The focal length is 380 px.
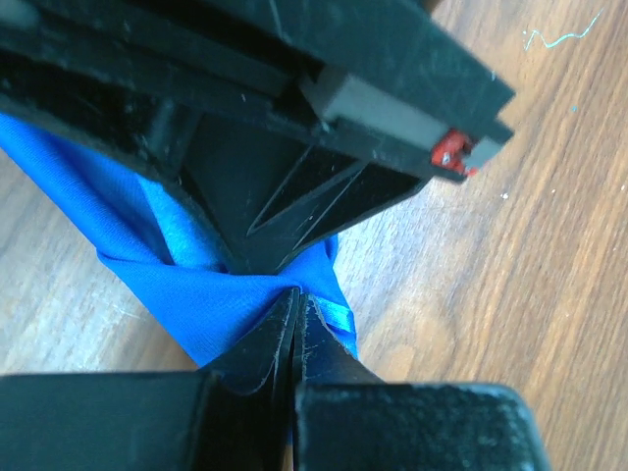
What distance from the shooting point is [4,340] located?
135 mm

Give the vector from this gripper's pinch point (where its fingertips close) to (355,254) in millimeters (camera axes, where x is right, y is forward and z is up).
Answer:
(24, 20, 17)

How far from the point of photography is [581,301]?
200mm

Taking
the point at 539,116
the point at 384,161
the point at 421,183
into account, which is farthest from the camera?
the point at 539,116

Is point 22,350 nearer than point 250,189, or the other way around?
point 250,189

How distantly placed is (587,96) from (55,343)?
0.275m

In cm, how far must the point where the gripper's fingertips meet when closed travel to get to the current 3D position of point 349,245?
3.6

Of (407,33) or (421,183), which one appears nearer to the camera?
(407,33)

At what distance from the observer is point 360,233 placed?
169 mm

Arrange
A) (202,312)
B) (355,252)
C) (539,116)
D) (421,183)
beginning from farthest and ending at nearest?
(539,116) > (355,252) > (202,312) > (421,183)

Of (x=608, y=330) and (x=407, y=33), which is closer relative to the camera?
(x=407, y=33)

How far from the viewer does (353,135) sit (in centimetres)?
6.2

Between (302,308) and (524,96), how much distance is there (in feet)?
0.530

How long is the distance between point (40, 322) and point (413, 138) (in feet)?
0.477

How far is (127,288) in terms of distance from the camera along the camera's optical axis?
14.5 centimetres

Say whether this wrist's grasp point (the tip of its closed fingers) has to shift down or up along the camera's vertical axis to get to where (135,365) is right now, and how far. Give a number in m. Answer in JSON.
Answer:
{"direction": "down", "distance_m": 0.024}

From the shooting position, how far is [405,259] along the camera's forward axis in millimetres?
175

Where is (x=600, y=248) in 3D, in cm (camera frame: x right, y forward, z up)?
(15.1, 20.4, -0.5)

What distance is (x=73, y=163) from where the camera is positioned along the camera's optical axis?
134 millimetres

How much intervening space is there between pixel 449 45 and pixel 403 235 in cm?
12.7

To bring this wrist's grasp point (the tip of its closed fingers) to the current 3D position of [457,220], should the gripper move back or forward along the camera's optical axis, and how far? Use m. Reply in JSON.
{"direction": "forward", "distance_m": 0.034}

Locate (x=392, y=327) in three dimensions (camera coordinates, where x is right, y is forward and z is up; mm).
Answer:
(32, 172, -40)

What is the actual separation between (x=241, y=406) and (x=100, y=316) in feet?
0.409

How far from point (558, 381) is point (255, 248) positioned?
0.177 m

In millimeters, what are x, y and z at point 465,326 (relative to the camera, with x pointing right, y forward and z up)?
(69, 182, -42)

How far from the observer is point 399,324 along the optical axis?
173 millimetres

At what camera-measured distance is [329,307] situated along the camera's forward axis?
147mm
